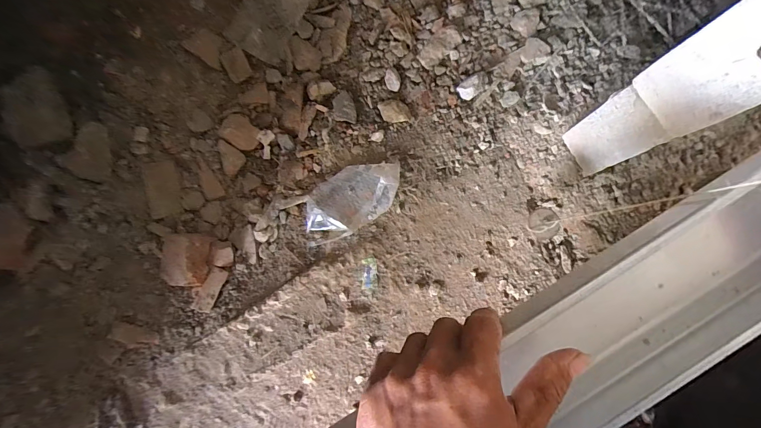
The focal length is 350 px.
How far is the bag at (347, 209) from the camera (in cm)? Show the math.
Edges: (306, 226), (400, 170)
Physical size ≈ 18.2 cm
Size in pixels = sqrt((400 - 306)^2 + (226 - 170)^2) = 109 px
Distance from the camera = focal length * physical size / size in pixels = 350 * 18.2 / 109 = 58.4 cm
